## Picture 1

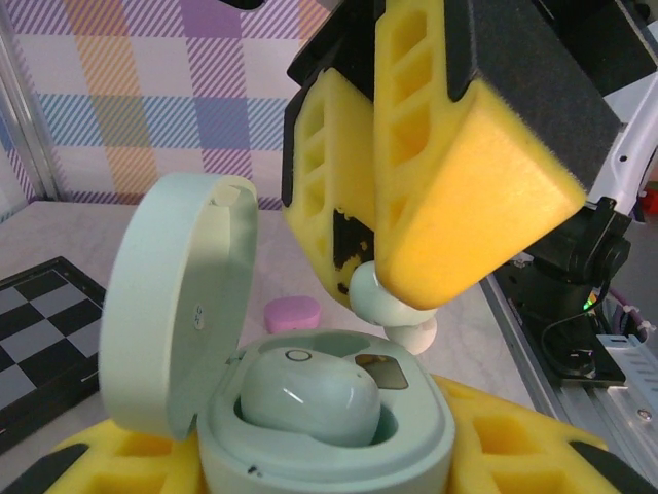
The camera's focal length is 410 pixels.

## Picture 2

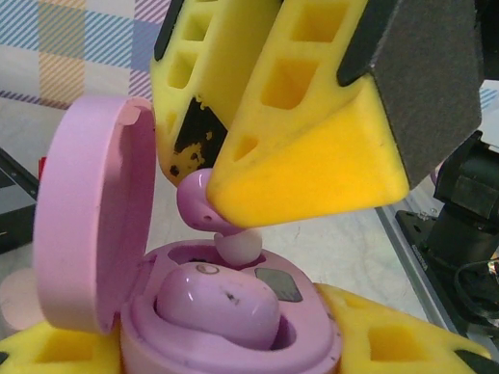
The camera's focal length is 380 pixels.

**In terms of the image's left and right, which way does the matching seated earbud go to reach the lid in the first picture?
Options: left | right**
left

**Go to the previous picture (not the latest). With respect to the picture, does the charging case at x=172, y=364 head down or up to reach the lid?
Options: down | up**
up

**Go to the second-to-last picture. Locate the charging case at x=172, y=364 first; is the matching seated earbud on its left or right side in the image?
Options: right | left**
right

